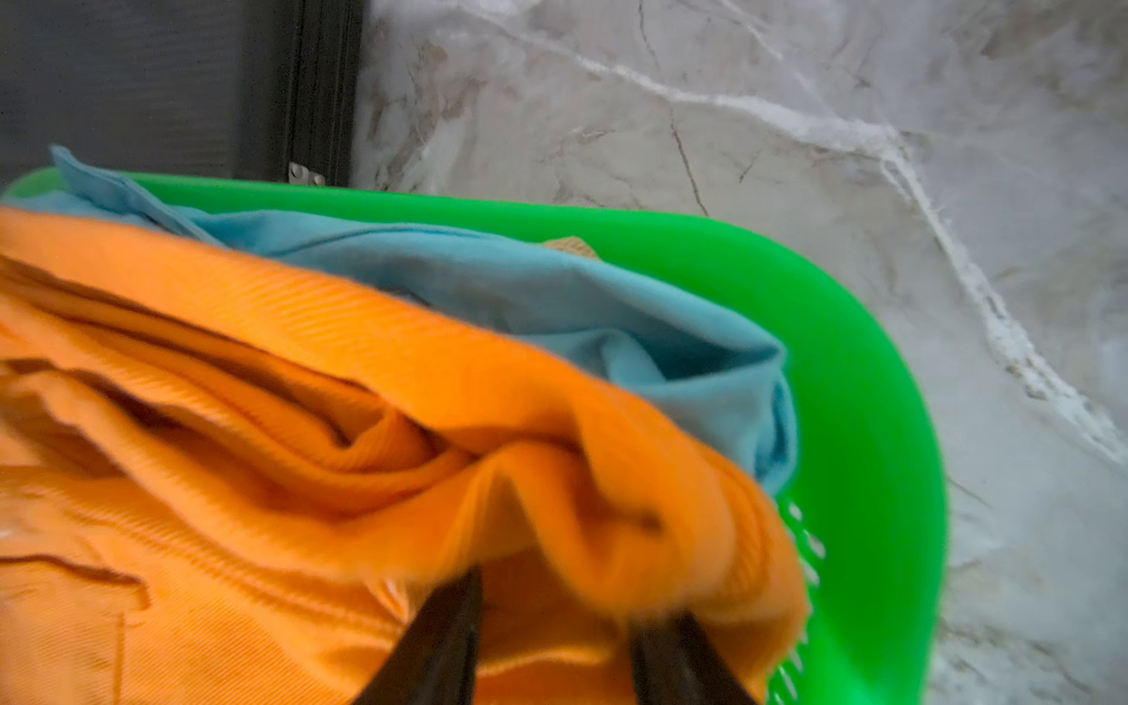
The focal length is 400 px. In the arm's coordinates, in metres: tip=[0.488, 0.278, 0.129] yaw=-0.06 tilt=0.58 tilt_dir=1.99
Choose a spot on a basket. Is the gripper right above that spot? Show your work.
Basket: at (855, 662)
Where the gripper would land: (620, 470)
Offset right in the picture ≈ 0.067 m
Offset up in the picture ≈ -0.018 m
Picture right, in the arm's axes = (cos(yaw), sin(yaw)) = (cos(-0.06), sin(-0.06)) = (0.998, -0.060)
Picture up, in the arm's axes = (-sin(yaw), cos(yaw)) = (0.060, 0.998)
Move = offset right * picture right + offset up * picture up = 0.067 * (0.998, -0.060) + (-0.018) * (0.060, 0.998) = (0.066, -0.022) m
Goal = tip + move = (0.488, 0.278) + (0.066, -0.022) = (0.554, 0.256) m
Length of the move = sqrt(0.066^2 + (-0.022)^2) = 0.070 m
Lined up (within 0.02 m)? 0.070 >= 0.02, so no
